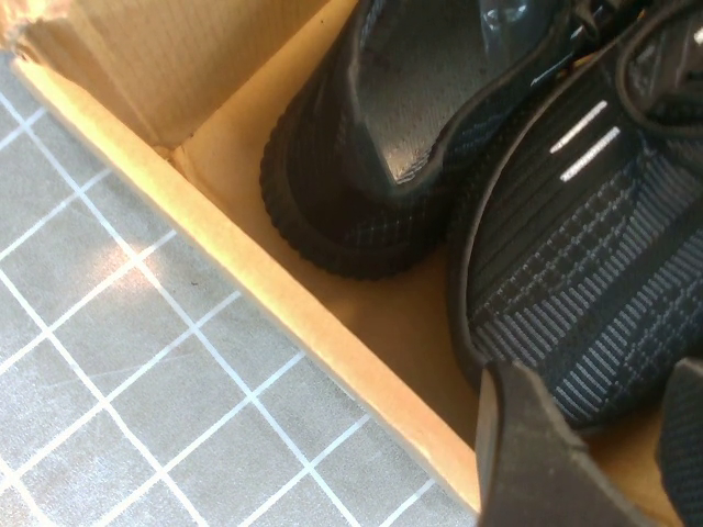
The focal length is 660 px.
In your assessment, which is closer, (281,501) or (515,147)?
(515,147)

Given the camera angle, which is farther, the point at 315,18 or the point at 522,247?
the point at 315,18

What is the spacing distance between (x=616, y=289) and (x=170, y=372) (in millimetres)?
189

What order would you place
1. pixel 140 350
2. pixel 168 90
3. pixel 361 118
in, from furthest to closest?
pixel 140 350 > pixel 168 90 > pixel 361 118

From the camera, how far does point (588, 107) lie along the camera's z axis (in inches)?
8.67

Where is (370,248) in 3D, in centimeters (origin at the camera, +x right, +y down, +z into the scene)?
(0.9, -1.2, 26.3)

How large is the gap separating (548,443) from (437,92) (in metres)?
0.182

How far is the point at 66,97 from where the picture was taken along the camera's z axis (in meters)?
0.181

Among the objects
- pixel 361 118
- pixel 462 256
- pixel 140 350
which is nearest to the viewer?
pixel 361 118

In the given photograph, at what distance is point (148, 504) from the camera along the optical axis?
29.0cm

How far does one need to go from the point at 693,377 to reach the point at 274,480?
0.714 feet

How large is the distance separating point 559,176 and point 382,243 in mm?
73

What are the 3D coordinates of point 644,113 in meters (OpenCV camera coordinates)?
(0.094, -0.052, 0.213)

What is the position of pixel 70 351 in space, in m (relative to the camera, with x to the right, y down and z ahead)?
(-0.122, 0.033, 0.297)

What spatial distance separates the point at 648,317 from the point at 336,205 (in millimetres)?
108

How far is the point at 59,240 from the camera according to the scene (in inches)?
11.93

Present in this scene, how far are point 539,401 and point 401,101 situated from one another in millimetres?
167

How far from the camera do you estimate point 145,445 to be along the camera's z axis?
293mm

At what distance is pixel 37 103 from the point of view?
0.311m

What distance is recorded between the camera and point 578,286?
0.680 ft

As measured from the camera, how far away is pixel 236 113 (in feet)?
1.005

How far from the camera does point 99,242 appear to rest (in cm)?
30.3

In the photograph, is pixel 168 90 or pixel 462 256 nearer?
pixel 462 256
